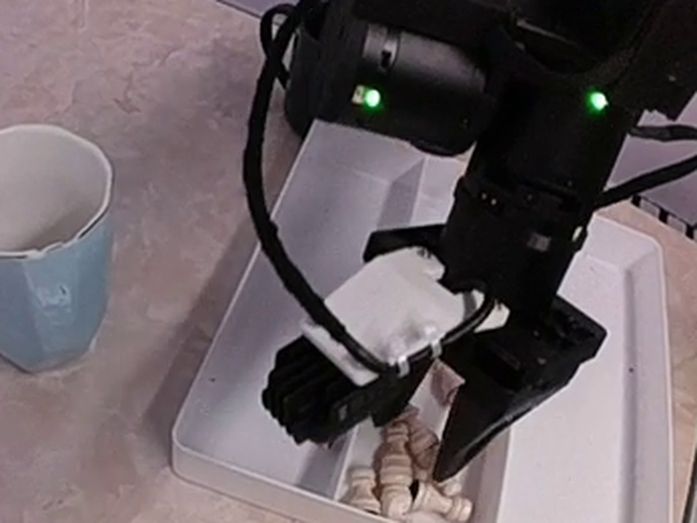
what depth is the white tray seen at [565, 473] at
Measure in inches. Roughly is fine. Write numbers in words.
Fifteen inches.
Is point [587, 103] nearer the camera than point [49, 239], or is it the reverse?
Point [587, 103].
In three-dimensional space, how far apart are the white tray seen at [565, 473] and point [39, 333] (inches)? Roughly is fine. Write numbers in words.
Twelve inches.
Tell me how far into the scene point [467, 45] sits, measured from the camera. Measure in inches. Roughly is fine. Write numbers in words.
Nine inches.
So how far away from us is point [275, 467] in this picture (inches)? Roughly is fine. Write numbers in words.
Fourteen inches.
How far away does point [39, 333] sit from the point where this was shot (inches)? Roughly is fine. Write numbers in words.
Twelve inches.
